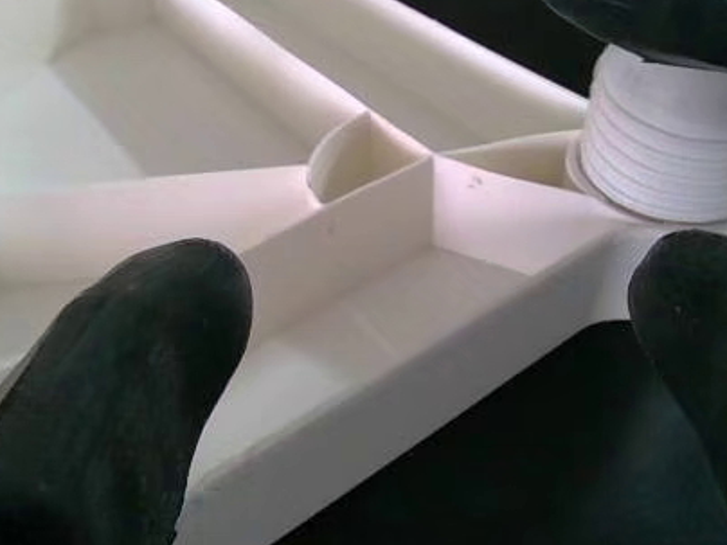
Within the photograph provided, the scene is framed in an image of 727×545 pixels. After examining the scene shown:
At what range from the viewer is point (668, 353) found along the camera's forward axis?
0.093 metres

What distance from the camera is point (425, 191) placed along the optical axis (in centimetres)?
20.4

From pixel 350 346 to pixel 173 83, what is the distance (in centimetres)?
15.9

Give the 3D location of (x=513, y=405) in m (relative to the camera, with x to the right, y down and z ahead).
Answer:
(0.041, 0.036, 0.204)

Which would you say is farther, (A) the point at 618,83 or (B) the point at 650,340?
(A) the point at 618,83

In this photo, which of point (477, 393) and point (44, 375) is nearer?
point (44, 375)

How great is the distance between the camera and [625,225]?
0.176 metres

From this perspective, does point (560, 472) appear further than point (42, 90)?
No

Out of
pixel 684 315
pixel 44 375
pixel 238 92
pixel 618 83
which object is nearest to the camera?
pixel 44 375

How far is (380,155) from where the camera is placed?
22.3cm

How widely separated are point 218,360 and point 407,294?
0.116 meters

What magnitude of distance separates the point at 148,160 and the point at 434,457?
0.146 meters

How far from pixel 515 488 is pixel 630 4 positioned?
0.401 ft

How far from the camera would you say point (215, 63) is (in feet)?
0.984

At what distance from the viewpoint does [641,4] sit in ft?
0.362

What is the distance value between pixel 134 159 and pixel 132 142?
0.036 ft

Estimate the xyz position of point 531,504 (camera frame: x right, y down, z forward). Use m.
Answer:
(0.042, 0.057, 0.184)

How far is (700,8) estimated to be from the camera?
0.106 m

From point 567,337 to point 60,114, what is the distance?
0.687 ft

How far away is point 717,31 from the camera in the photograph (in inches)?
4.22

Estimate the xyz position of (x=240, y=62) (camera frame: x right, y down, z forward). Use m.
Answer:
(-0.048, -0.082, 0.282)

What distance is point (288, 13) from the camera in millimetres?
324

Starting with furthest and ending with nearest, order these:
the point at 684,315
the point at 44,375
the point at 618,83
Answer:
the point at 618,83 > the point at 684,315 > the point at 44,375
